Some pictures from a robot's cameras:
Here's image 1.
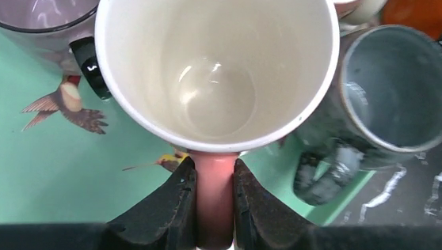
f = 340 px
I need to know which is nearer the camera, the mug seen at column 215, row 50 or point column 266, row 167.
The mug seen at column 215, row 50.
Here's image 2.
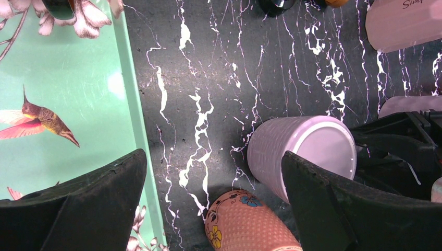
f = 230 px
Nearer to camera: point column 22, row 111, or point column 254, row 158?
Pretty sure it's point column 22, row 111.
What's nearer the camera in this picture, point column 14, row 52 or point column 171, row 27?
Point column 14, row 52.
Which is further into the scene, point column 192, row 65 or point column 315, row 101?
Point column 315, row 101 lies farther out.
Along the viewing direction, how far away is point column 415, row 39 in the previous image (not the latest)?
Approximately 21.3 cm.
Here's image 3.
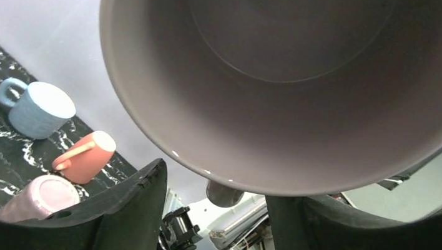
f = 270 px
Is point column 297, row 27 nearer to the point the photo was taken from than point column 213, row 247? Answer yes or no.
Yes
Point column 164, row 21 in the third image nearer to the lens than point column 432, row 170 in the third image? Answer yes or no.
Yes
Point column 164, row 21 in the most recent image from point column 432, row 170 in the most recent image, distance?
It comes to 360.6 cm.
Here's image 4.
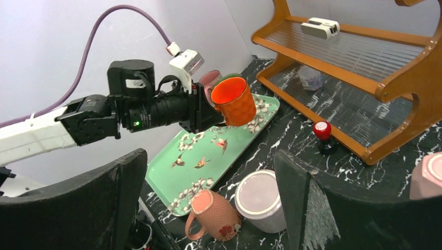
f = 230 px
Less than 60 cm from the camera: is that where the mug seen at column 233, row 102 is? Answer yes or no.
Yes
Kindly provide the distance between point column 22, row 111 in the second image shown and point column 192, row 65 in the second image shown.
~16.8 cm
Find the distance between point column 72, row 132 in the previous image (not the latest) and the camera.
Approximately 68.5 cm.
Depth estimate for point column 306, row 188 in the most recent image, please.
Roughly 9.5 cm.
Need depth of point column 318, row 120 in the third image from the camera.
Roughly 11.4 cm.
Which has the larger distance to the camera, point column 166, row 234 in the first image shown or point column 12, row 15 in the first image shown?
I'd go with point column 12, row 15 in the first image shown.
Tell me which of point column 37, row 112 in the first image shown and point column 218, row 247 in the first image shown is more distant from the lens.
Point column 37, row 112 in the first image shown is further.
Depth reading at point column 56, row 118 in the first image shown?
Around 25.5 cm.
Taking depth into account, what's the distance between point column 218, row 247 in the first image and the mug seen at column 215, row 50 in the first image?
Just about 8.6 cm.
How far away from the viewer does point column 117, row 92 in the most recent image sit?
Point column 117, row 92 in the most recent image sits about 35.9 cm away.
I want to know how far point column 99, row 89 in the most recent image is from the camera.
I'd estimate 70.3 cm.
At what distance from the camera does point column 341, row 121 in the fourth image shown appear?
I'd say 54.0 cm.
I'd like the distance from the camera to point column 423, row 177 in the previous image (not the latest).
It's about 285.9 cm away.
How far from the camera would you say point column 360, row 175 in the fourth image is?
43.4 cm or so.
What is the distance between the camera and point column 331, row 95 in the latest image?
Close to 61.5 cm.
